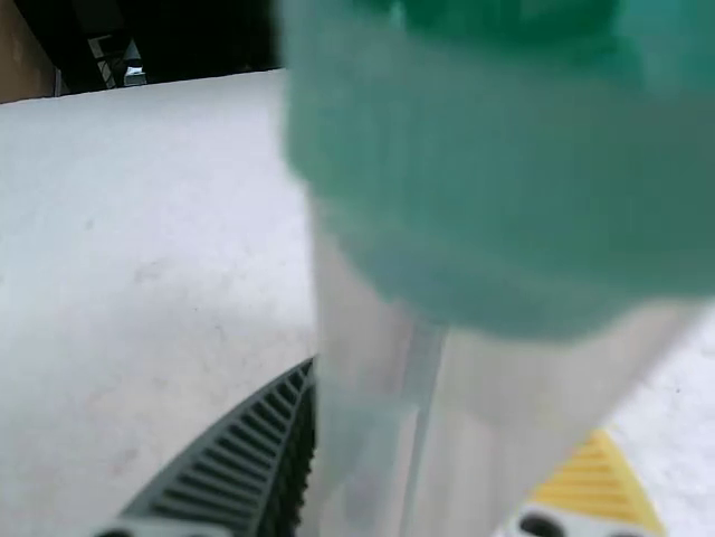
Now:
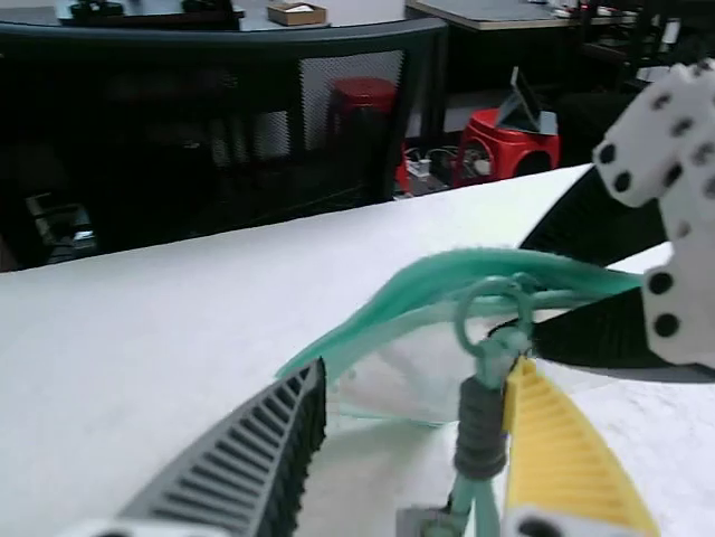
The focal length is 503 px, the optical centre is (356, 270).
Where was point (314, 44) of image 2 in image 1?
out of view
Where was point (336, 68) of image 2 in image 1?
out of view
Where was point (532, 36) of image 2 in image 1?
out of view
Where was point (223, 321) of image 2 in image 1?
[280, 173]
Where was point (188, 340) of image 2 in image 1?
[238, 190]
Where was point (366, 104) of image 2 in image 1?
out of view
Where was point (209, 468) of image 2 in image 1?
on the gripper
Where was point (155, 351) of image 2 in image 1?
[200, 199]
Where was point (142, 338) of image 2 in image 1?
[186, 182]
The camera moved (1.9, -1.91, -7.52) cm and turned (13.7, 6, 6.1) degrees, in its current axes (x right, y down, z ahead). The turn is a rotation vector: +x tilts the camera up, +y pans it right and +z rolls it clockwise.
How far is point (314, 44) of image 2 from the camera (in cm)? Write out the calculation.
Same point in image 1: out of view, so can't triangulate
Depth by eye ≈ 53.3 cm
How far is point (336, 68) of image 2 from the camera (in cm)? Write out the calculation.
Same point in image 1: out of view, so can't triangulate
Depth by eye ≈ 58.0 cm
